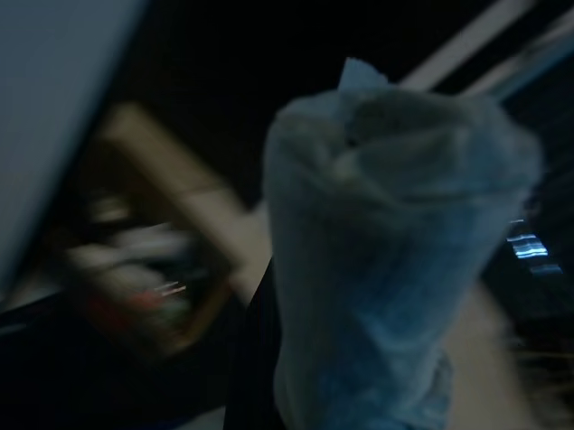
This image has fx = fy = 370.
Point <376, 182> is at a depth of 58 mm.
The estimated depth of point <302, 354> from the camera is 77 mm.
Point <324, 211> has a depth from the camera of 60 mm.
Point <315, 218> appears at a camera distance of 62 mm.
The depth of point <357, 369> is 69 mm.
Point <398, 312> is at a depth of 64 mm.
